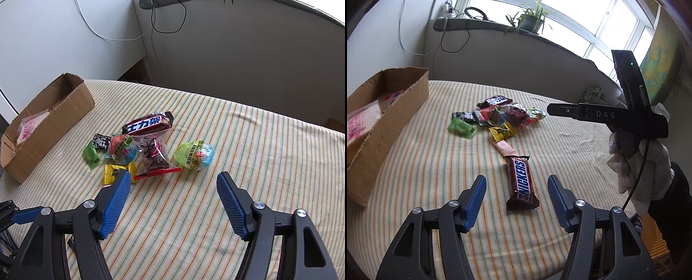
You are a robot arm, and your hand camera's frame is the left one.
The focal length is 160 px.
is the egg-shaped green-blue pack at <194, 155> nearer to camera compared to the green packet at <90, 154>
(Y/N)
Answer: Y.
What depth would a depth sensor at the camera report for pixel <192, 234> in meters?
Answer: 0.147 metres.
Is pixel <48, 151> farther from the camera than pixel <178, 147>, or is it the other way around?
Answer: Pixel <48, 151>.
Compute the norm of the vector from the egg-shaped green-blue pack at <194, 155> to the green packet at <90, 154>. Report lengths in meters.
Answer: 0.157 metres.
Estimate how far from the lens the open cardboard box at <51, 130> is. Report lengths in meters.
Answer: 0.233 metres.
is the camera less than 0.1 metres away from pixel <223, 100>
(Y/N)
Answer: N.
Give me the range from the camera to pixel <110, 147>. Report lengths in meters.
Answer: 0.218 metres.
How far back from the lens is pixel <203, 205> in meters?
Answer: 0.164 metres.
